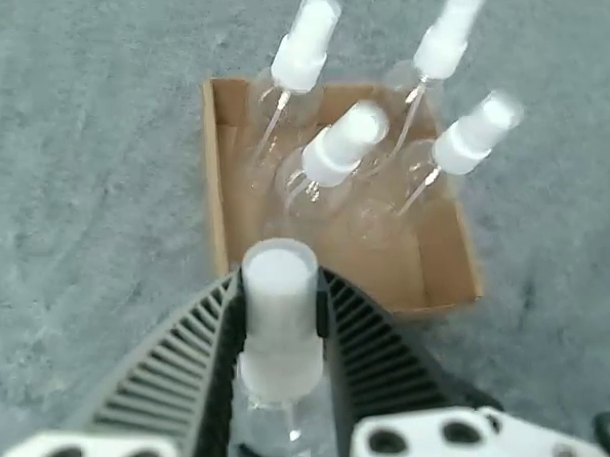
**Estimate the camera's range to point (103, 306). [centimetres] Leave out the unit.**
27.5

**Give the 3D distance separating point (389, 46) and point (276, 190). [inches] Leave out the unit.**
10.0

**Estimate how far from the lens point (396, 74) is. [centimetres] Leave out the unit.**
28.0

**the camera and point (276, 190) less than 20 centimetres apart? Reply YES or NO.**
NO.

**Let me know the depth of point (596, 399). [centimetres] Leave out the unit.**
32.0

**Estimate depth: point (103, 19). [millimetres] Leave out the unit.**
371

